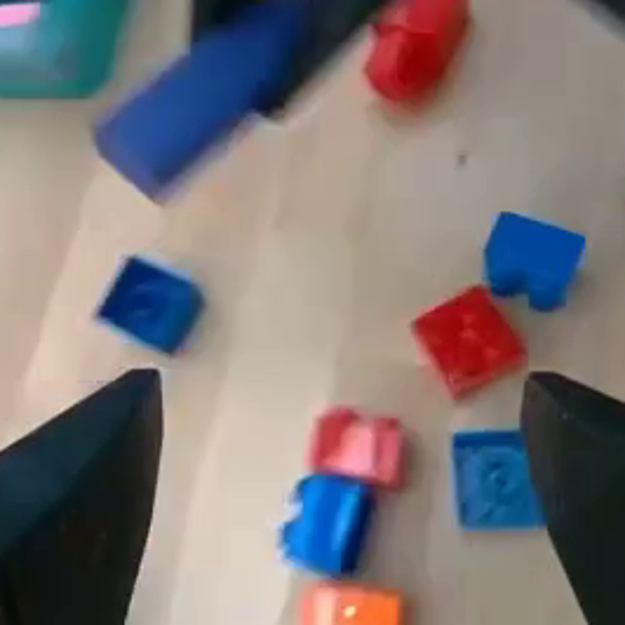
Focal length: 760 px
Prompt: Determine whether the blue brick seen at [153, 301] is narrower than 50 millimetres. Answer in JSON.
Response: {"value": true}

Prompt: The orange block seen at [351, 614] or the blue brick seen at [153, 301]: which one is nearer the camera? Answer in JSON.
Response: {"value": "orange block"}

